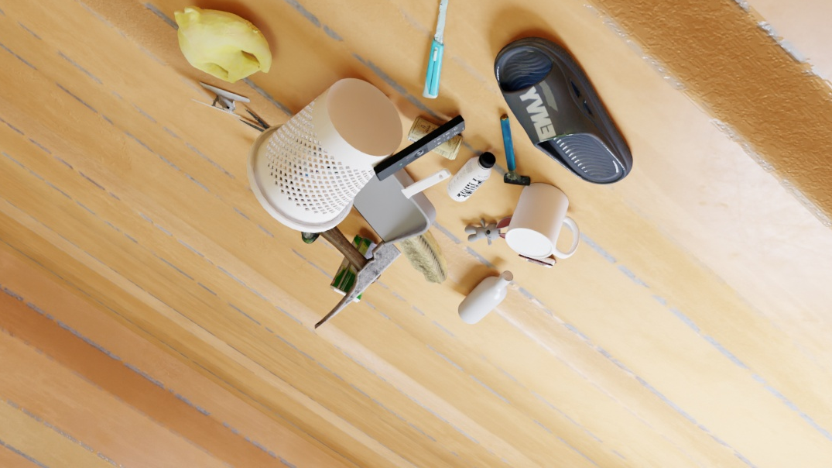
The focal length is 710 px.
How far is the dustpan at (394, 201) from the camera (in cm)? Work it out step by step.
Edge pixels: (353, 207), (449, 173)
Real size across the view ~ 17.2 cm
Apparent size = sqrt((449 - 353)**2 + (207 - 173)**2) = 102 px
Distance = focal length * real size / apparent size = 710 * 17.2 / 102 = 119.7 cm
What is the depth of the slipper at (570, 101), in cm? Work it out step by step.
Edge pixels: (514, 40), (609, 184)
Real size across the view ~ 22.4 cm
Apparent size = sqrt((609 - 514)**2 + (184 - 40)**2) = 173 px
Distance = focal length * real size / apparent size = 710 * 22.4 / 173 = 91.9 cm
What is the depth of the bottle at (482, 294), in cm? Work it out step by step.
Edge pixels: (461, 319), (511, 272)
Real size across the view ~ 13.2 cm
Apparent size = sqrt((511 - 461)**2 + (319 - 272)**2) = 69 px
Distance = focal length * real size / apparent size = 710 * 13.2 / 69 = 135.8 cm
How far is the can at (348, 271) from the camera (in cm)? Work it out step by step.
Edge pixels: (370, 239), (342, 294)
Real size across the view ~ 12.3 cm
Apparent size = sqrt((370 - 342)**2 + (294 - 239)**2) = 62 px
Distance = focal length * real size / apparent size = 710 * 12.3 / 62 = 140.9 cm
